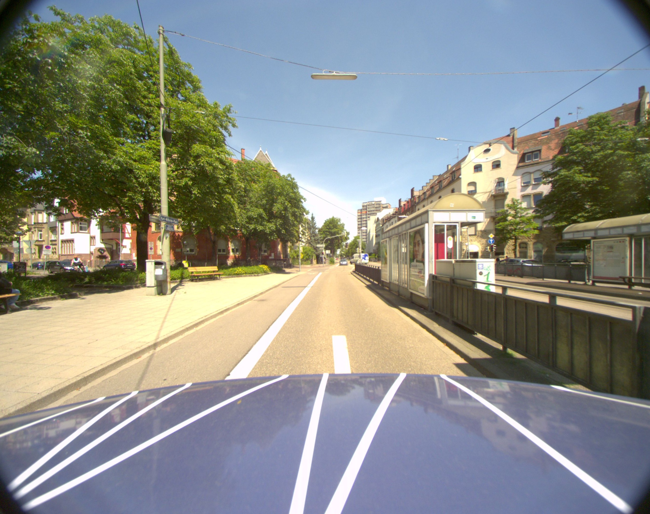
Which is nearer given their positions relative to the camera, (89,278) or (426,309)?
(426,309)

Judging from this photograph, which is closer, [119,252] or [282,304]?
[282,304]

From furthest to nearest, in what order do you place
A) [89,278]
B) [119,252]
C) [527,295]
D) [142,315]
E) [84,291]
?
1. [119,252]
2. [89,278]
3. [84,291]
4. [527,295]
5. [142,315]

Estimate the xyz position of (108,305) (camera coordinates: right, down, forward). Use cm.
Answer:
(-692, 146, 724)

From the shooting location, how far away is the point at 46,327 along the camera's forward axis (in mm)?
5071

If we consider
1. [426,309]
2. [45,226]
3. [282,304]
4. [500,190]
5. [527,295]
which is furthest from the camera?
[45,226]

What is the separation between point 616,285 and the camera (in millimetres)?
9735

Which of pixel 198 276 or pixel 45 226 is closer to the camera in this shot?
pixel 198 276

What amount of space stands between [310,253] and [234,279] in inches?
1204

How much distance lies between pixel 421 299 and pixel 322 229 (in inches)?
2595

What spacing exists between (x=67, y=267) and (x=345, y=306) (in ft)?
110

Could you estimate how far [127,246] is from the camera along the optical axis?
41481 mm

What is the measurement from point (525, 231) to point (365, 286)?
31180 mm

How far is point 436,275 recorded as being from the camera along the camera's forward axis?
5373mm

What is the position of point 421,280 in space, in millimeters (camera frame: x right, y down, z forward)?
(2469, 535, 5914)

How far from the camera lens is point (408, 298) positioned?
722cm

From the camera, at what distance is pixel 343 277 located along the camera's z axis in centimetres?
1930

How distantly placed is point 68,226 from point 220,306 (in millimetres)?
56402

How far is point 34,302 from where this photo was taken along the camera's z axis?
6729 mm

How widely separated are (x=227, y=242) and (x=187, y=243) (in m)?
6.96

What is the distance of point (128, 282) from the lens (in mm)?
10539

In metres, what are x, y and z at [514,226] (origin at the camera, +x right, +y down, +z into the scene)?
(25.48, -4.43, 30.96)

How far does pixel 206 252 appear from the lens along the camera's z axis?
33.5 meters
